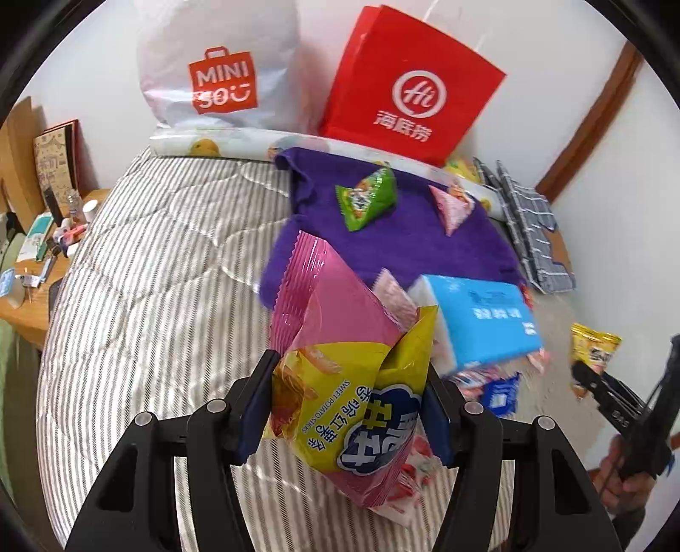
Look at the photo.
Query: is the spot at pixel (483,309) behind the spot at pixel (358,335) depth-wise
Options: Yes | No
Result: Yes
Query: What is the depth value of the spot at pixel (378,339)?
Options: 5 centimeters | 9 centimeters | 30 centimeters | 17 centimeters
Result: 9 centimeters
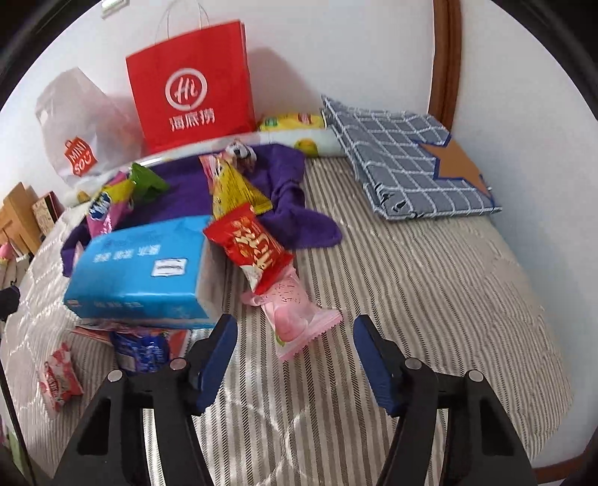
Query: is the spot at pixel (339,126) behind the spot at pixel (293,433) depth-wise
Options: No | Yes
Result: Yes
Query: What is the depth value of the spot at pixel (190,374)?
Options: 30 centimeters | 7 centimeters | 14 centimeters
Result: 7 centimeters
